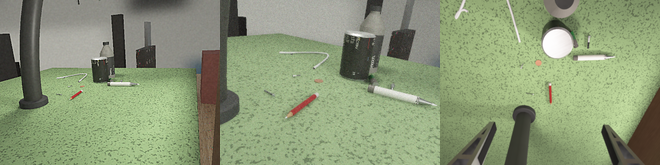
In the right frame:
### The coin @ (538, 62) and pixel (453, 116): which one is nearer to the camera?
The coin @ (538, 62) is closer.

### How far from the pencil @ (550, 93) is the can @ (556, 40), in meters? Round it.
Best guess: 0.24 meters.

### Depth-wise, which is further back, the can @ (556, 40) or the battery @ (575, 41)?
I think the battery.

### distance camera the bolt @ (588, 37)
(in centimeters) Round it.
Estimated at 42 centimeters.

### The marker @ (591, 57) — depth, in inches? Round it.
It's roughly 18 inches from the lens.

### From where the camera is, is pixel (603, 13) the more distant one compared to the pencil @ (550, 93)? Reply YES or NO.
NO

